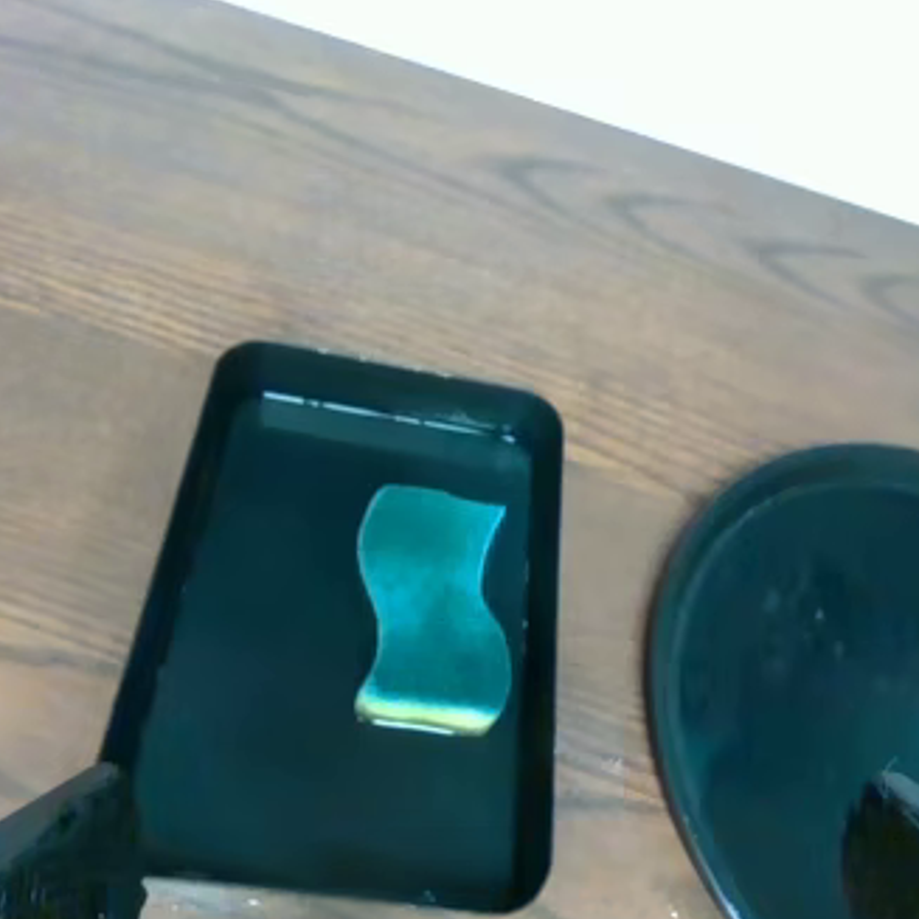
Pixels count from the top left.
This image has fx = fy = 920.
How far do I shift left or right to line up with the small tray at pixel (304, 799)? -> 8.5cm left to line up with the small tray at pixel (304, 799).
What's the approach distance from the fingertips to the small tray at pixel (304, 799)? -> That'd be 23.3cm.
